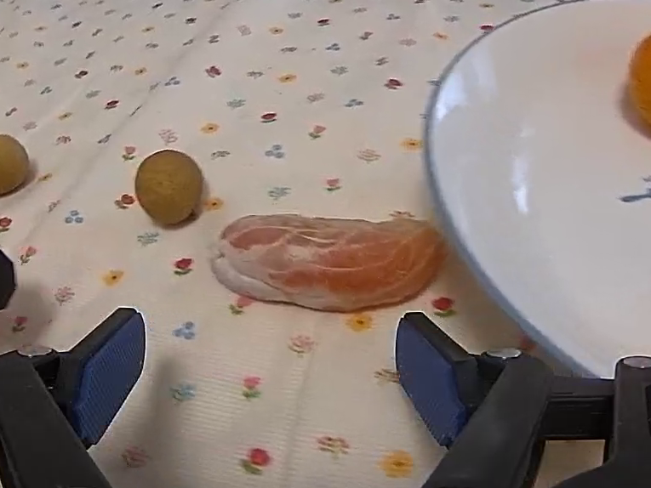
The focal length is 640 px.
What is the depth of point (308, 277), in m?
0.179
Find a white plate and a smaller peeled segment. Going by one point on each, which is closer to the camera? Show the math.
White plate: at (531, 154), depth ≈ 20.7 cm
Smaller peeled segment: at (331, 260), depth ≈ 17.8 cm
Compare the depths: 17.8 < 20.7
Answer: smaller peeled segment
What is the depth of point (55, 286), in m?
0.216
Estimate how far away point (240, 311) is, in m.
0.195
